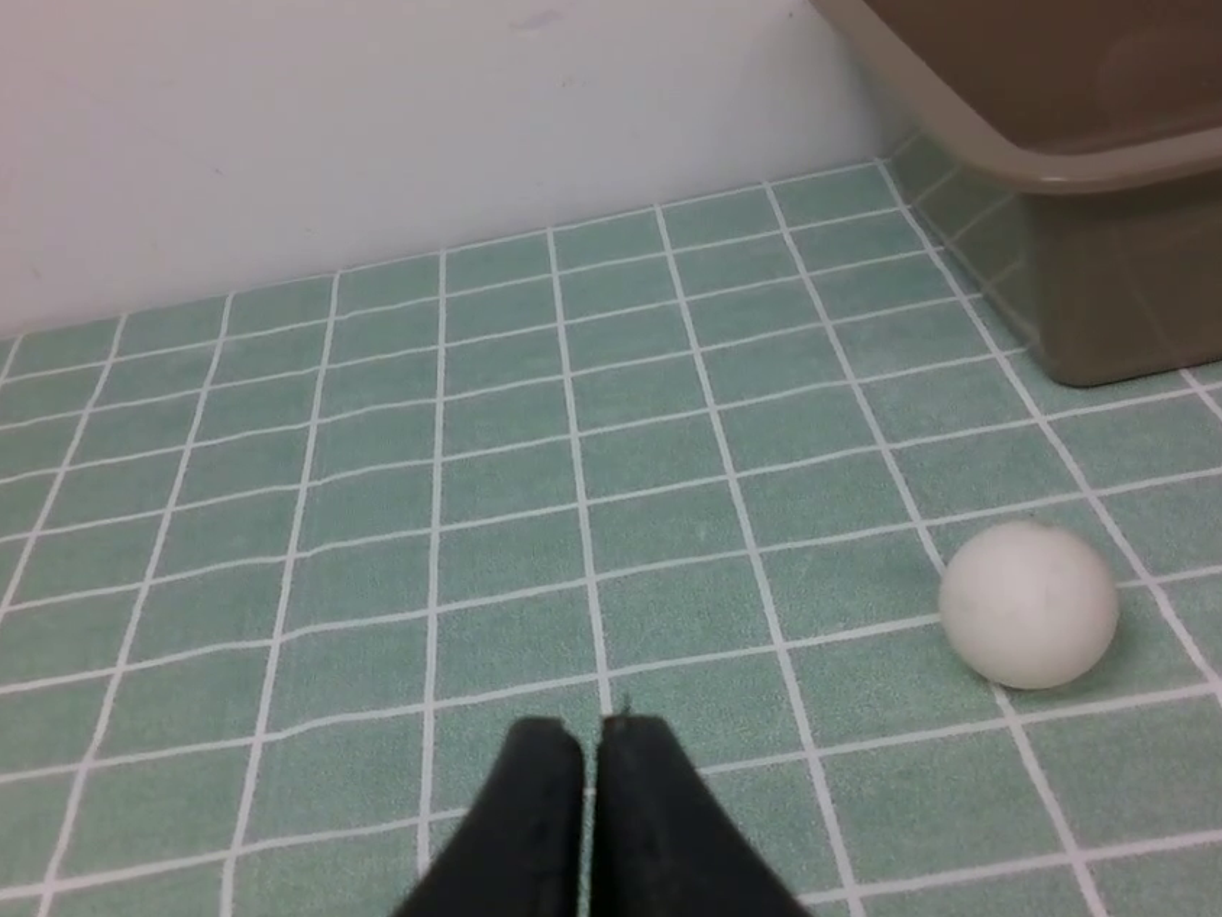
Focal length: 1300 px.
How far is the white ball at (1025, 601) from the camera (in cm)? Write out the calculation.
Physical size ≈ 3.9 cm
Endpoints: (967, 543), (1091, 667)
Apparent size = sqrt((1091 - 967)^2 + (667 - 543)^2) = 175 px
Depth = focal length * physical size / apparent size = 1300 * 3.9 / 175 = 29.0 cm
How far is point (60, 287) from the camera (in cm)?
55.7
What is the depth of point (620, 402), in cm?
44.3
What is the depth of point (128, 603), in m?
0.405
